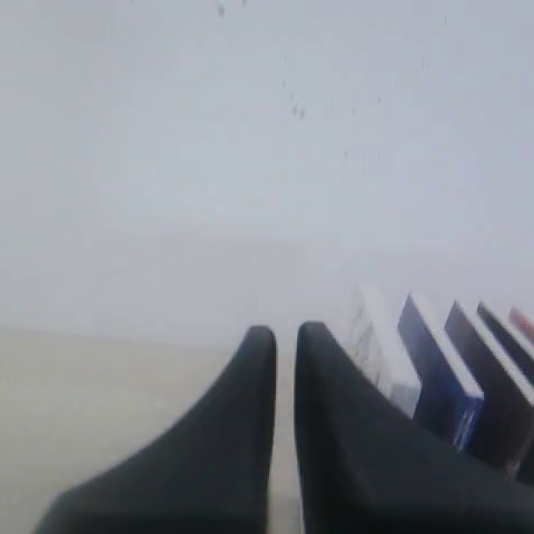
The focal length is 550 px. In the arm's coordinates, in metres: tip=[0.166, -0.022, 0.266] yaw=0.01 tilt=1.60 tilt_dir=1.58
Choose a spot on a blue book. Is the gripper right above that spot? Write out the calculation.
Blue book: pixel (437, 372)
Where the gripper would land: below the picture
Gap right in the picture ≈ 0.115 m
Gap up in the picture ≈ 0.200 m
Picture right, in the arm's axes = (cos(yaw), sin(yaw)) = (cos(0.01), sin(0.01)) = (1.000, 0.010)
Picture up, in the arm's axes = (-sin(yaw), cos(yaw)) = (-0.010, 1.000)
Move = gap right × picture right + gap up × picture up = 0.115 × (1.000, 0.010) + 0.200 × (-0.010, 1.000) = (0.113, 0.201) m
Target = tip + move = (0.166, -0.022) + (0.113, 0.201) = (0.279, 0.179) m
Distance to move = √(0.113² + 0.201²) = 0.231 m
Lined up (within 0.02 m)? 0.231 ≥ 0.02, so no
